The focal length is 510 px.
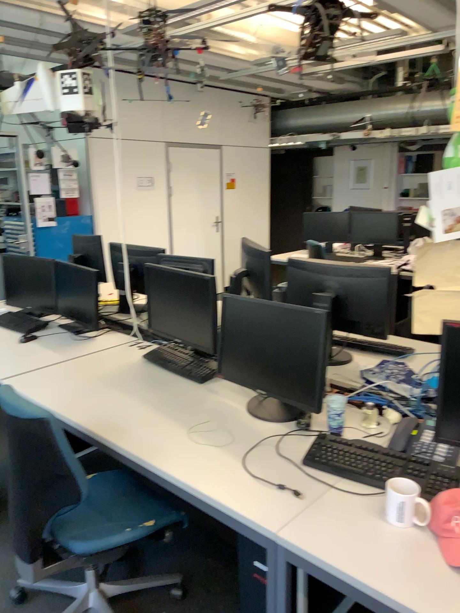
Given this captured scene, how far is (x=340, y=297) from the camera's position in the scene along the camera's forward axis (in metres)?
2.47

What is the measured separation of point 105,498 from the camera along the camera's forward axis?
6.35ft

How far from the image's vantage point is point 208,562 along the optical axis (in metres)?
2.23

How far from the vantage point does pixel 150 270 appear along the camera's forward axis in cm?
250

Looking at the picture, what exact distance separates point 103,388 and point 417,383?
135 cm

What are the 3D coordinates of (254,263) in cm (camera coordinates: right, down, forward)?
(14, -21, 296)

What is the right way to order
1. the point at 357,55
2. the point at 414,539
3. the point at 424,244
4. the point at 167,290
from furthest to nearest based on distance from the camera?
the point at 167,290
the point at 357,55
the point at 424,244
the point at 414,539

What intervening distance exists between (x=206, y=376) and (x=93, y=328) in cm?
111

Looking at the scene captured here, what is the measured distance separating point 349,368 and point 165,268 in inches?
39.3

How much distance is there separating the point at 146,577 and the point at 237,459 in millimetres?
798

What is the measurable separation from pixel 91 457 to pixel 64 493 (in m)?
1.12

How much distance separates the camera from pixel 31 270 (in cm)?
344

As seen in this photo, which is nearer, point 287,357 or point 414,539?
point 414,539

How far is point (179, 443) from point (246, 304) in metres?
0.59

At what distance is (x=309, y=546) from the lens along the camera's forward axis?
126 cm

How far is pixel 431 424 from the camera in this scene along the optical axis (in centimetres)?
174

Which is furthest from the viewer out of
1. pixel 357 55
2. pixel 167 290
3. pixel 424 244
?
pixel 167 290

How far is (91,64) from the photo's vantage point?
8.39 ft

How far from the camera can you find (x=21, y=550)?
1.71 metres

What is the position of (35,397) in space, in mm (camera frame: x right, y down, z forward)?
(-802, 406, 2117)

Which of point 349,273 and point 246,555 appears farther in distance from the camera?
point 349,273

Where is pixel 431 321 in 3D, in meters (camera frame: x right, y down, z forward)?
(0.63, 0.07, 1.58)

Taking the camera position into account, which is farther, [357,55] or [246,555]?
[357,55]
